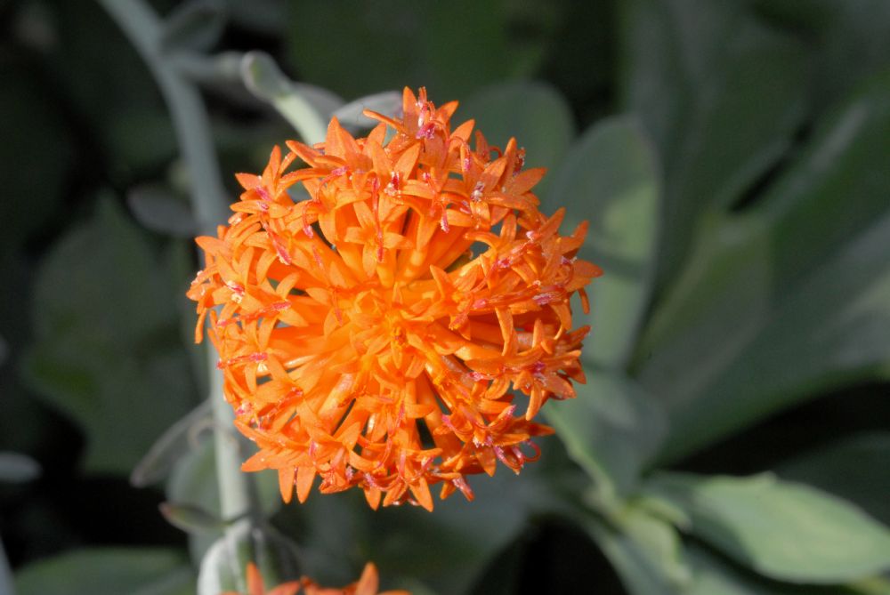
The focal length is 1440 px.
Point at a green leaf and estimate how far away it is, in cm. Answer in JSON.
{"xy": [109, 341], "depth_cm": 12.2}
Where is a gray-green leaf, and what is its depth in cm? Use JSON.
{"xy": [615, 229], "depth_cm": 10.8}
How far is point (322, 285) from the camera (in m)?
0.087
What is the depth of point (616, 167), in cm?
10.7
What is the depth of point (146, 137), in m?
0.129
